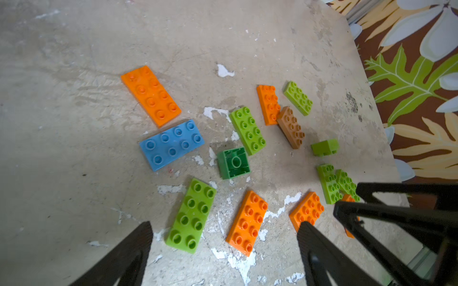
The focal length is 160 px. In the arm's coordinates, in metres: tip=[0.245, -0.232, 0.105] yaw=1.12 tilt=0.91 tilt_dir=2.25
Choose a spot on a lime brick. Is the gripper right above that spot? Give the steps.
Lime brick: pixel (190, 215)
Going straight down, the gripper lands at: (189, 217)
Offset right in the picture ≈ 0.002 m
Offset up in the picture ≈ 0.002 m
Picture right, in the arm's axes = (cos(yaw), sin(yaw)) = (cos(1.12), sin(1.12)) = (0.436, 0.900)
Picture up, in the arm's axes = (-sin(yaw), cos(yaw)) = (-0.900, 0.436)
Move = offset right · picture right + offset up · picture up = 0.002 · (0.436, 0.900) + 0.002 · (-0.900, 0.436) = (-0.001, 0.003) m
Goal = tip + move = (0.245, -0.232) + (-0.001, 0.003) = (0.244, -0.229) m
Distance to move = √((-0.001)² + 0.003²) = 0.003 m
Lined up (within 0.02 m)? 0.003 < 0.02, so yes
